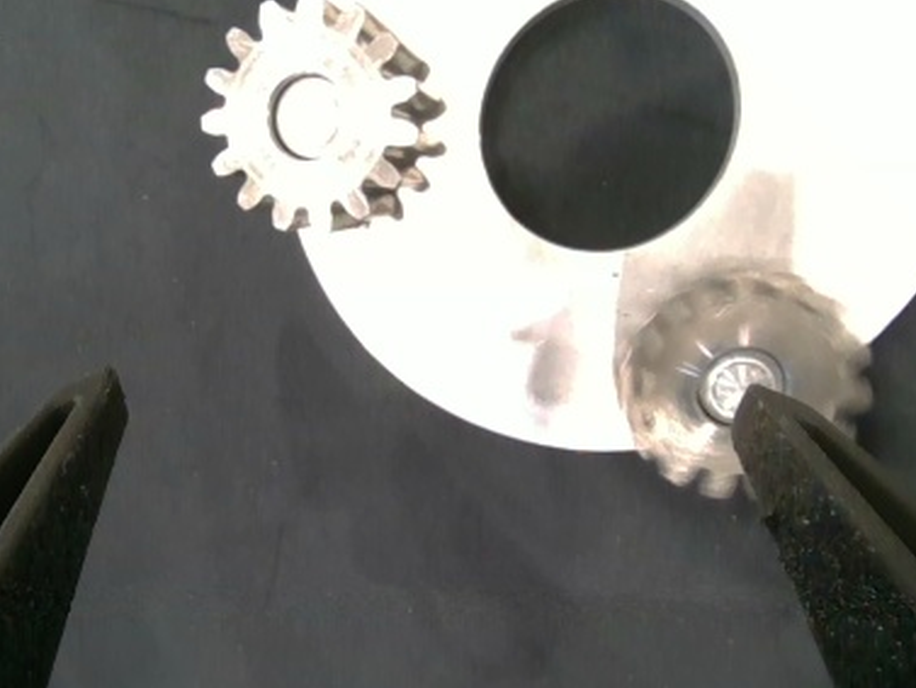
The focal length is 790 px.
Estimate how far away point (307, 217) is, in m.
0.150
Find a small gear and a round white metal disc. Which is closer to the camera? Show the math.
Small gear: pixel (324, 113), depth ≈ 14.1 cm
Round white metal disc: pixel (492, 314), depth ≈ 17.4 cm
Depths: 14.1 < 17.4
Answer: small gear
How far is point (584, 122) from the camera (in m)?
0.166
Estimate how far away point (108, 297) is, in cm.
20.7
